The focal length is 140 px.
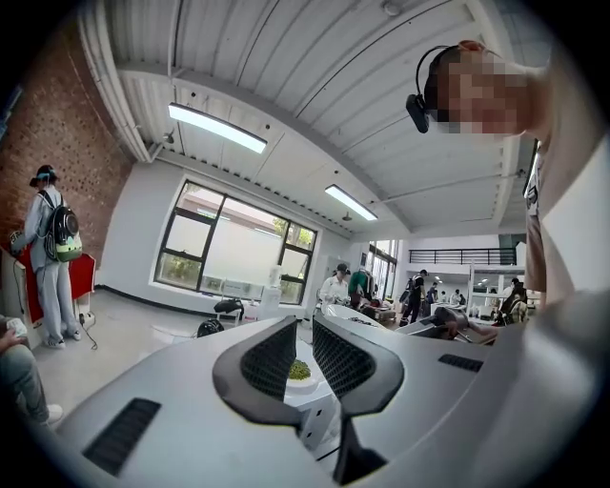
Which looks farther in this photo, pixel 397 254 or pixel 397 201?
pixel 397 254

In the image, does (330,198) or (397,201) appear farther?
(330,198)

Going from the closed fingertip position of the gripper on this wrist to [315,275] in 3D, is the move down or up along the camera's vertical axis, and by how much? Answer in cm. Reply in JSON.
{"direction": "down", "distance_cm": 73.2}

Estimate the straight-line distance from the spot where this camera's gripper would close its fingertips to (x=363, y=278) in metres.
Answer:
4.883

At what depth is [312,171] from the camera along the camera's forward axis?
7.192ft

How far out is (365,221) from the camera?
359.4 centimetres

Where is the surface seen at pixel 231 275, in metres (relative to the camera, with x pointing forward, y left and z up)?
(2.984, 1.615, -0.651)

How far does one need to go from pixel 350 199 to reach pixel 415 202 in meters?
1.344

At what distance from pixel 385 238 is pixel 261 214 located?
10.853 ft

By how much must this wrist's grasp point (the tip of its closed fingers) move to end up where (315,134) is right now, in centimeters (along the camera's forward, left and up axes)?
(131.4, -11.9, 134.6)

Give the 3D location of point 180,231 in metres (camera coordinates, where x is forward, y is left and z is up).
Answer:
(2.412, 2.505, 0.317)

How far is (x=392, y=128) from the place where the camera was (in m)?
1.133

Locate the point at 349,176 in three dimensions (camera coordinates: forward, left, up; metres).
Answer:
(1.826, -0.622, 0.962)

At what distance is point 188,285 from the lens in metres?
2.455

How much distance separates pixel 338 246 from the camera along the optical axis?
171.62 inches

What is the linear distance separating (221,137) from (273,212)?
2045 mm

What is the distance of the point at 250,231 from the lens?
10.720 ft

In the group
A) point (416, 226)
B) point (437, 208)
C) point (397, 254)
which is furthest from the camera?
point (397, 254)

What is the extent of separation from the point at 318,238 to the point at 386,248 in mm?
3265

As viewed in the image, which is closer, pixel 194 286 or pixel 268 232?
pixel 194 286

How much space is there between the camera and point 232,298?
101.53 inches

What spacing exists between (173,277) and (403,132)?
4297 millimetres

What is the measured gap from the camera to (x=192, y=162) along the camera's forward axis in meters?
2.181

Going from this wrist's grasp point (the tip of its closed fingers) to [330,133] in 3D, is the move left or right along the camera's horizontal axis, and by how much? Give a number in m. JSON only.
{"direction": "right", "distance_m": 0.302}

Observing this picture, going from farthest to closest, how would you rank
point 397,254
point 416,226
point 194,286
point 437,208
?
1. point 397,254
2. point 416,226
3. point 194,286
4. point 437,208

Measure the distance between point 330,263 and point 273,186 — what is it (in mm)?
2277

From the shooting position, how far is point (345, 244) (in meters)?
4.514
